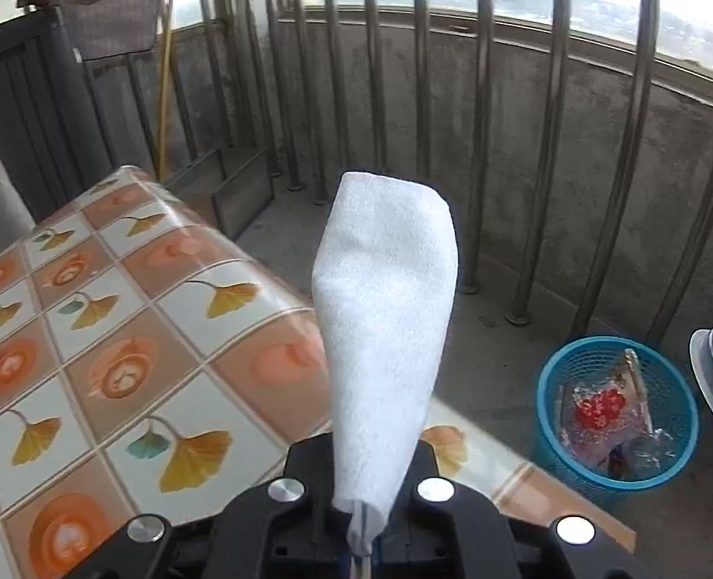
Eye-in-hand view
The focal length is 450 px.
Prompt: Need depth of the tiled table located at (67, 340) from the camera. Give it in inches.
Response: 12.9 inches.

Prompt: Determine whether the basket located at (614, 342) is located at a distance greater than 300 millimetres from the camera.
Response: Yes.

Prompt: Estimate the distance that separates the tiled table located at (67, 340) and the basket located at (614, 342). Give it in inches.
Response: 27.7 inches.

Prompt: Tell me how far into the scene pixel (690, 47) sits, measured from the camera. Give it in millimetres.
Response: 500 millimetres.

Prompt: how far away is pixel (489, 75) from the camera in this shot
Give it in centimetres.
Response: 72.8 centimetres.

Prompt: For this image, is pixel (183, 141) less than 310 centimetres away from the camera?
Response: Yes.

